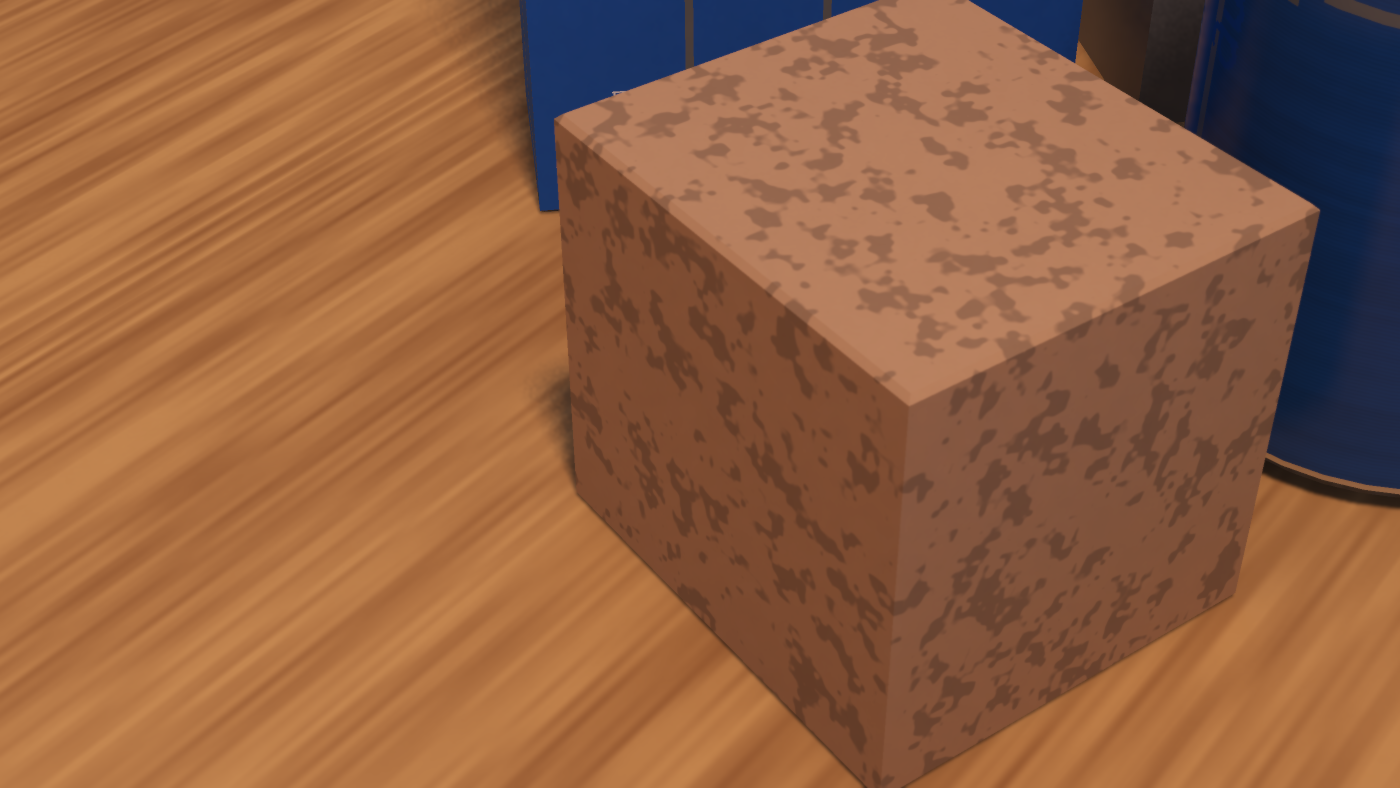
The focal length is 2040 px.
Length of the straight line joining the surface at <1102, 63> and the box at <921, 365>? Measure in mm. Roughly is fine. Just the number. 184
Work out how far the surface at <1343, 745> is from the camera's viewpoint. Measure in mm. Roughly is fine. Just the number. 251
Has the box at <921, 365> got more than 500 millimetres of space between it and the camera? Yes or no? No.
Can you measure the surface at <689, 517> to the surface at <1185, 255>? Measure in mm. Roughly is fine. Just the number. 72
Distance of the surface at <549, 780> from camera < 330 millimetres? Yes or no? Yes.
From the surface at <675, 96>, how far is the surface at <1343, 745>? Measure in mm. Roughly is fine. Just the number. 115
Distance of the surface at <675, 96> from the lens? Measure in mm. Roughly is fine. Just the number. 251
